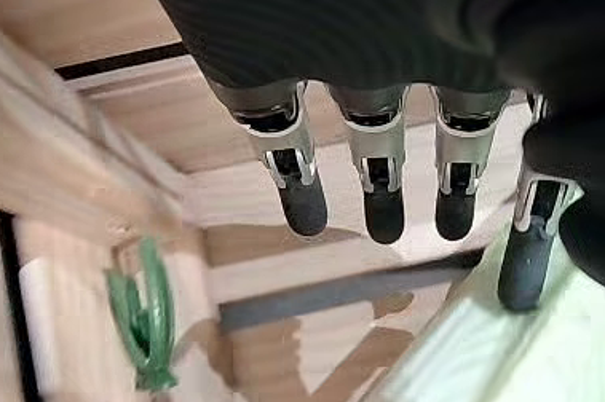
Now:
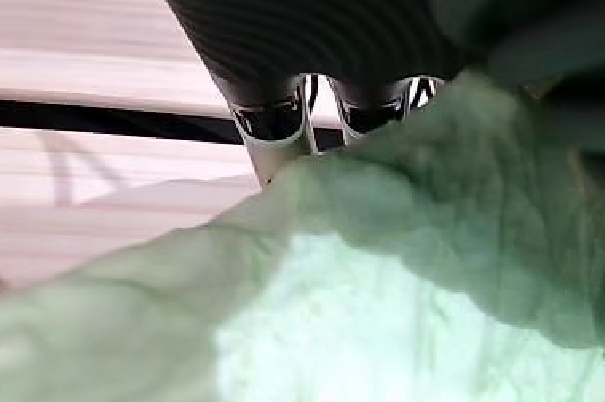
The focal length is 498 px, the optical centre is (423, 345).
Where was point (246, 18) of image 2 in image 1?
on the gripper
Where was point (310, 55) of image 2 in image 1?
on the gripper
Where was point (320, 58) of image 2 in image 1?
on the gripper
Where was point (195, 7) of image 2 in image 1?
on the gripper
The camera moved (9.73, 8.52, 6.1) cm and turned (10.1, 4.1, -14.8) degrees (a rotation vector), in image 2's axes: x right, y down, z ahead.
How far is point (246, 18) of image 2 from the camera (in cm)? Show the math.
In image 1: it moves with the camera, so can't triangulate
Estimated depth ≈ 6.8 cm
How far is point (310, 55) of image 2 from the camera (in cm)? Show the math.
In image 1: it moves with the camera, so can't triangulate
Estimated depth ≈ 7.4 cm
